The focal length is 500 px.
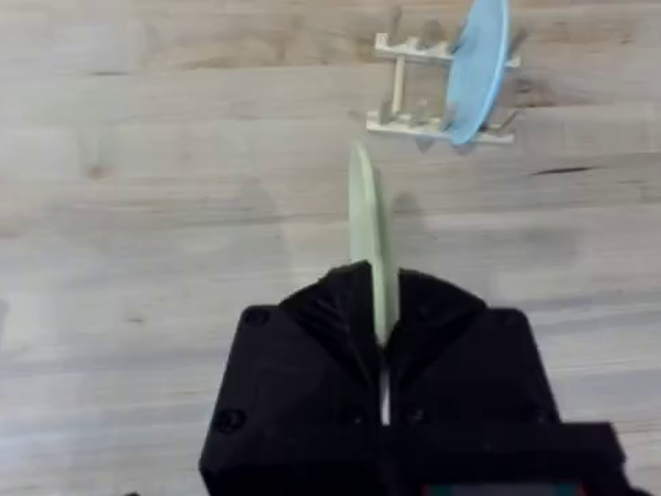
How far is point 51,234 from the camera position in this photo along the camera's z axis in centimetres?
44.6

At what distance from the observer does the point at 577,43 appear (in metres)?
0.43

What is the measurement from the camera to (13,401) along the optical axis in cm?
44.2

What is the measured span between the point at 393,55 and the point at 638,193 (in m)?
0.25

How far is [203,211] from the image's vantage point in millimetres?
442

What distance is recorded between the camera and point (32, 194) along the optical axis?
0.45 m

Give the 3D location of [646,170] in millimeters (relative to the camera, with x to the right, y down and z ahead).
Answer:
(282, -70, 425)

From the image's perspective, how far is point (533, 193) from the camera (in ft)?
1.41

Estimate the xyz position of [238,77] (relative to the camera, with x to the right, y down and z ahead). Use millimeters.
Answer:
(-79, -148, 445)

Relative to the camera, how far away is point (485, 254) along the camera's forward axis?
0.43 meters

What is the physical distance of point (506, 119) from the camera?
43.2cm

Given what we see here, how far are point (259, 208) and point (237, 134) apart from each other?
0.07 m

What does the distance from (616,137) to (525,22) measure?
0.431 feet

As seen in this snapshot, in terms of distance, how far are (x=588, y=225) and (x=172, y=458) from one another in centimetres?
40.6

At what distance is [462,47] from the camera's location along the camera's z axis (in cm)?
40.4

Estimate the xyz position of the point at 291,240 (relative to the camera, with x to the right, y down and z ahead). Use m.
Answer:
(-0.033, -0.007, 0.437)

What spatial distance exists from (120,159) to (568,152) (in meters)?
0.39

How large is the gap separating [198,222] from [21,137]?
0.545 feet
